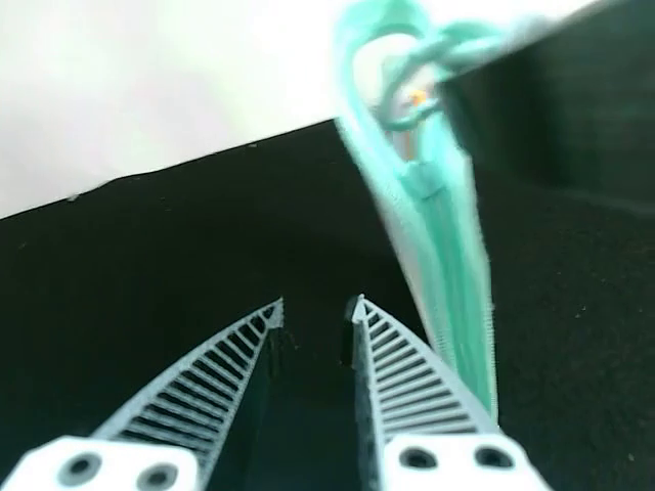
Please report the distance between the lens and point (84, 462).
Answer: about 68 millimeters
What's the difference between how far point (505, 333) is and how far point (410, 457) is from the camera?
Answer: about 223 millimeters
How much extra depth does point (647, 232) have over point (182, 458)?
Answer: about 254 millimeters
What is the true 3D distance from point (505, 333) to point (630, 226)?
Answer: about 123 millimeters
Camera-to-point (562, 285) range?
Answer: about 316 millimeters
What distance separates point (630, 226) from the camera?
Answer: about 327 millimeters
